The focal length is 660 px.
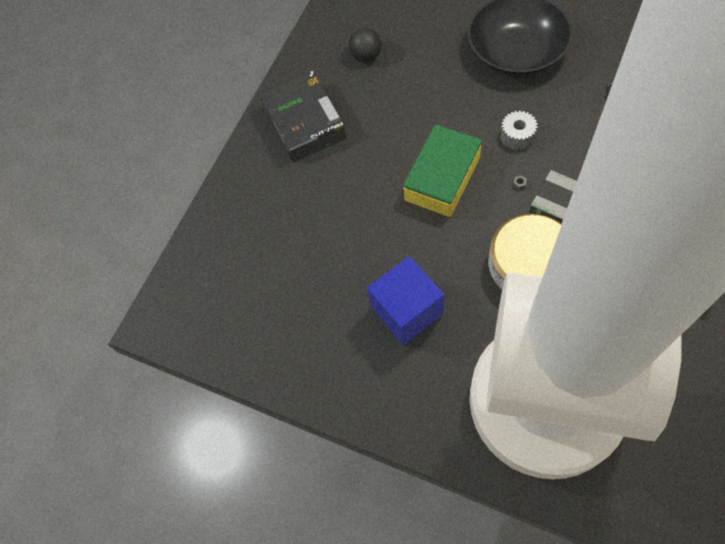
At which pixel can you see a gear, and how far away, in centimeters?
(518, 131), 73.3 centimeters

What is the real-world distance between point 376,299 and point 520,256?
0.15 m

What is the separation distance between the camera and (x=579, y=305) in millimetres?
338

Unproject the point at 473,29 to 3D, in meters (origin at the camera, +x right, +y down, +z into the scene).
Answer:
(0.133, -0.290, 0.796)

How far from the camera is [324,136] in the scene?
0.76 meters

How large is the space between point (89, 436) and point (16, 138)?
832mm

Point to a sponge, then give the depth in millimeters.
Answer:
(442, 170), 707 millimeters

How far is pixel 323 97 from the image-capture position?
2.525ft

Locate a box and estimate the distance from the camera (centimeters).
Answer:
[303, 116], 76.1 centimeters

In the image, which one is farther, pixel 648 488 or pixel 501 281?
pixel 501 281

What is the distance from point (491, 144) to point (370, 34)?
0.20 metres

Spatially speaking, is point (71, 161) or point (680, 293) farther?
point (71, 161)

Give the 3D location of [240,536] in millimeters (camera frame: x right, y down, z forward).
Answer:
(-230, 498, 1251)

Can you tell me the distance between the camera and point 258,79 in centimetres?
171.3

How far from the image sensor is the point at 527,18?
0.81m

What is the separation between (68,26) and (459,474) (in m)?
1.78

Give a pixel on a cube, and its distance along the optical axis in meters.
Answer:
(406,300), 0.628 meters

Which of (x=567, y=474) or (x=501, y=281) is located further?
(x=501, y=281)

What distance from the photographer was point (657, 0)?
0.627ft

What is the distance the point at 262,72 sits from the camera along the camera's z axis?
1.72m

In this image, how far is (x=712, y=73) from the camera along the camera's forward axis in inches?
7.10
